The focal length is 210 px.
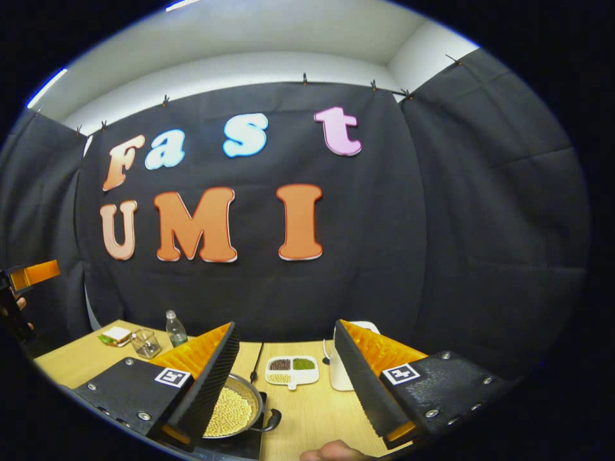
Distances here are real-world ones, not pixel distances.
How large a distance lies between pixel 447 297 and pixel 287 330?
0.713m

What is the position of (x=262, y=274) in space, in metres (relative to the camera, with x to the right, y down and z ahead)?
(-0.150, 0.171, 0.664)

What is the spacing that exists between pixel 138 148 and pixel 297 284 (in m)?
0.958

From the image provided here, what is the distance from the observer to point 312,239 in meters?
0.670

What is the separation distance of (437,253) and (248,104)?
3.412ft

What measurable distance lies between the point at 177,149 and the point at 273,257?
61.8 cm

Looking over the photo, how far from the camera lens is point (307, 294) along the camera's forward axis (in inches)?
26.97

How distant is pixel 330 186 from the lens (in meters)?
0.678

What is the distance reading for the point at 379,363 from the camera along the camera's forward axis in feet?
0.281

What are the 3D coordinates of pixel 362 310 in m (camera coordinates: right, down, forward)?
(0.217, 0.337, 0.703)

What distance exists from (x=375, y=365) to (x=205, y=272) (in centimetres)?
69.4

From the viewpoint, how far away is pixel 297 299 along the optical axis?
68.3 centimetres

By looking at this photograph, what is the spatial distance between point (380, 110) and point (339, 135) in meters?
0.293

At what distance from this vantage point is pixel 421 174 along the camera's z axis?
719 mm

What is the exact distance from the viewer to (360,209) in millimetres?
688

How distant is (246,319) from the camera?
671 mm

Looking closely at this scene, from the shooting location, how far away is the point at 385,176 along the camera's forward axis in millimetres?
702

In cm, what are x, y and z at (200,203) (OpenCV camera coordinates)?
(-36.8, -10.8, 63.5)
